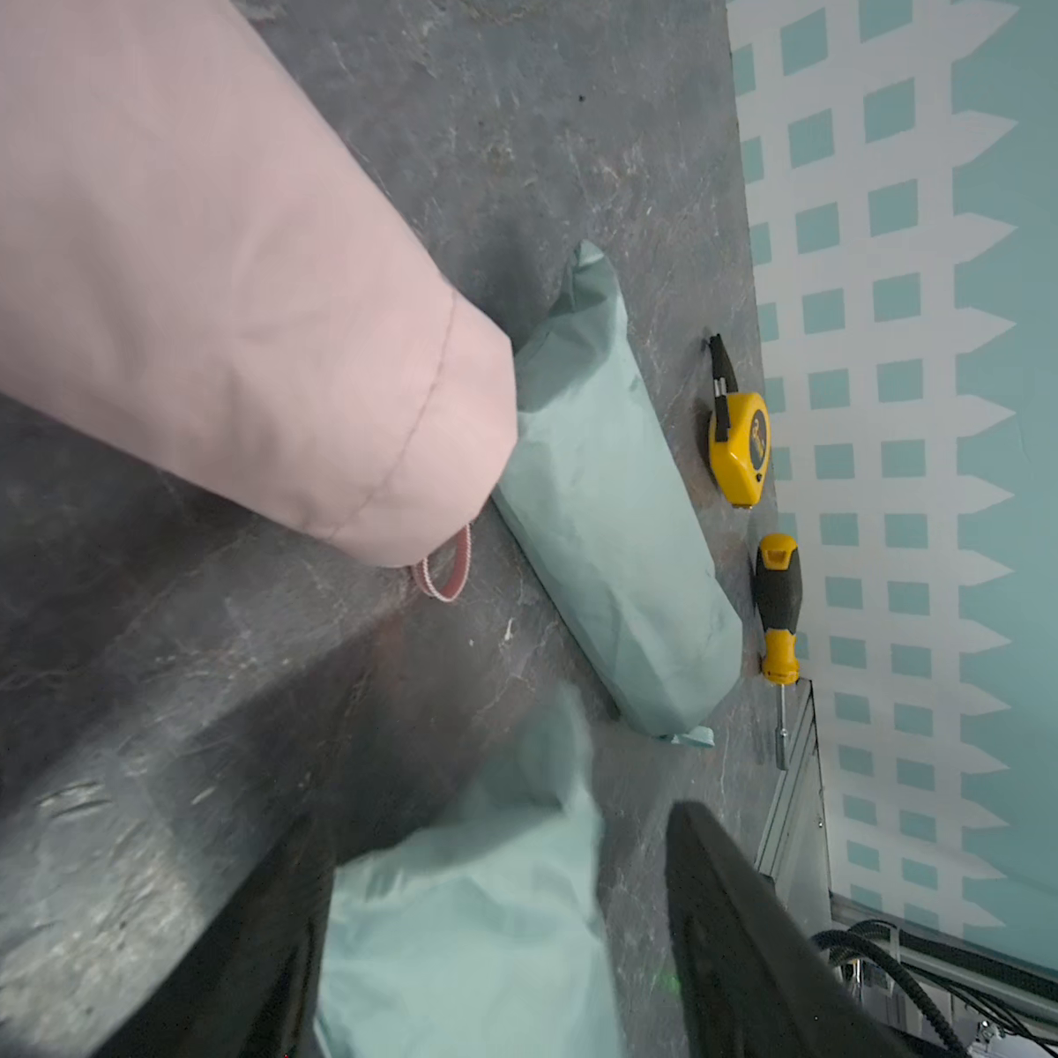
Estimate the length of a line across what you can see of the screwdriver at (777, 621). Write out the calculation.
Real size: about 18.1 cm
Edges: (777, 532), (777, 763)
Apparent size = 763 - 532 = 231 px
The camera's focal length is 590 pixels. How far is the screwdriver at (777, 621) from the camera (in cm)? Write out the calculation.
Depth = focal length * real size / apparent size = 590 * 18.1 / 231 = 46.2 cm
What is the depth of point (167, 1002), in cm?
6.2
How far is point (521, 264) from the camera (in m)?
0.213
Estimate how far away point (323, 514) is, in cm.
11.1
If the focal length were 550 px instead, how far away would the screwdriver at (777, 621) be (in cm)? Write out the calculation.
Depth = focal length * real size / apparent size = 550 * 18.1 / 231 = 43.1 cm
